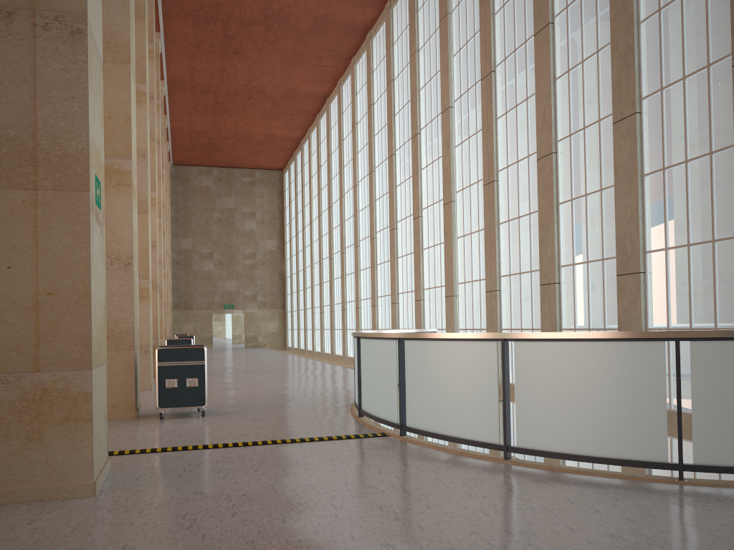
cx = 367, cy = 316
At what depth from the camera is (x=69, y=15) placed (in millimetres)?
7337

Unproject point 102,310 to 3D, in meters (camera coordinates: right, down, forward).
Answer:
(-3.46, -0.08, 8.28)

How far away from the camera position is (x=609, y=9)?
1488 cm

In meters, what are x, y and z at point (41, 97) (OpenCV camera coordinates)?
(-3.72, -2.50, 7.23)

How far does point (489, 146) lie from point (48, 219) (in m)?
15.9

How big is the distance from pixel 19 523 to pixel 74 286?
261 centimetres

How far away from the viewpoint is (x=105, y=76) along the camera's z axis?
1361cm

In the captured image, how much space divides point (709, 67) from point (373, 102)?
74.8 feet

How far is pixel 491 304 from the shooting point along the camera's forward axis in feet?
67.2

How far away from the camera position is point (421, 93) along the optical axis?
1044 inches

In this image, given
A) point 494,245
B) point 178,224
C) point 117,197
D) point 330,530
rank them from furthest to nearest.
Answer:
point 178,224 → point 494,245 → point 117,197 → point 330,530

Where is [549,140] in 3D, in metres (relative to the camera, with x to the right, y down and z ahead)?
(4.93, -4.77, 17.13)

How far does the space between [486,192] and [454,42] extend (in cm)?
656

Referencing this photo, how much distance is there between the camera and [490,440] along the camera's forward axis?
8.94m

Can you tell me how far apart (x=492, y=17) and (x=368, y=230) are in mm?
15380

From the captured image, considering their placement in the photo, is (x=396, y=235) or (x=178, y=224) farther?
(x=178, y=224)

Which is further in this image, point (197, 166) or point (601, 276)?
point (197, 166)

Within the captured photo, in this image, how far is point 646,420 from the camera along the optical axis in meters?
7.60

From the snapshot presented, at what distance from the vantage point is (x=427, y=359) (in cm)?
1002

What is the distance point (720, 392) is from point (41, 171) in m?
8.16

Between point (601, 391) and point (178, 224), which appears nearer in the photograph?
point (601, 391)

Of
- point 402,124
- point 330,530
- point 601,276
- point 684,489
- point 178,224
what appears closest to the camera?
point 330,530

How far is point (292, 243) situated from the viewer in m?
58.2
